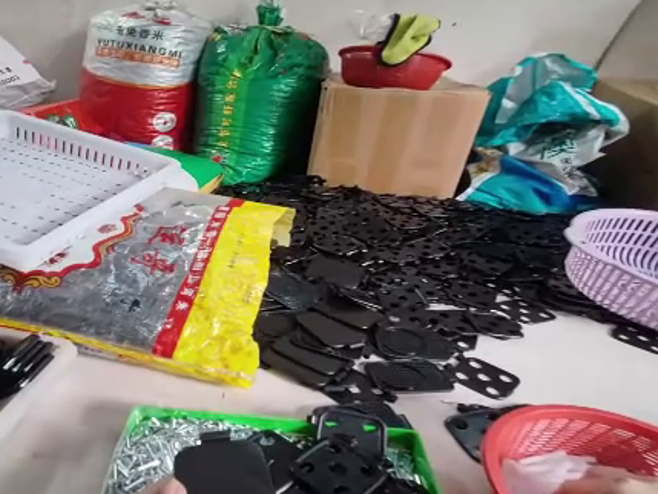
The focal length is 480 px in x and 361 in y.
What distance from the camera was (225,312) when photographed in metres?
0.503

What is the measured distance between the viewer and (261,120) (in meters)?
1.094

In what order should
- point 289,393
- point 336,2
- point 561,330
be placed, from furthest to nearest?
point 336,2 → point 561,330 → point 289,393

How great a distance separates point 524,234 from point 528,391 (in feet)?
1.518

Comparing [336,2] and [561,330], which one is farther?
[336,2]

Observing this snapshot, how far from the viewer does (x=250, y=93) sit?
1063 millimetres

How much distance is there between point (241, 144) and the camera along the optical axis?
43.16 inches

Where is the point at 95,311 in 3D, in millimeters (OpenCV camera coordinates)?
(-243, 91, 465)

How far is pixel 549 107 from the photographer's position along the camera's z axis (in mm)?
997

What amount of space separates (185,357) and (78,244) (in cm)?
21.2

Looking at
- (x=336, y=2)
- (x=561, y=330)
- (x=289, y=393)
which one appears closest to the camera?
(x=289, y=393)

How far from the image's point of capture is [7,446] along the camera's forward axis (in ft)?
1.226

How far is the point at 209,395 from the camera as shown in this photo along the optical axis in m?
0.482

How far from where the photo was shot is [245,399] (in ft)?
1.605

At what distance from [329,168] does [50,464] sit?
875 mm

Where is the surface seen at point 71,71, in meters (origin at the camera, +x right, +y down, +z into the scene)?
(-0.698, -0.639, 1.183)

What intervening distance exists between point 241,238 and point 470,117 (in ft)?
2.142

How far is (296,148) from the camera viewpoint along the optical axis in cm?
120.3

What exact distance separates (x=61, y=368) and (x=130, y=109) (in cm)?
91.3

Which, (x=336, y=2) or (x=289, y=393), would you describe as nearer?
(x=289, y=393)

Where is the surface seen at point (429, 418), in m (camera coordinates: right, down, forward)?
(0.089, 0.218, 0.509)

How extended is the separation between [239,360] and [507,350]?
0.345 meters
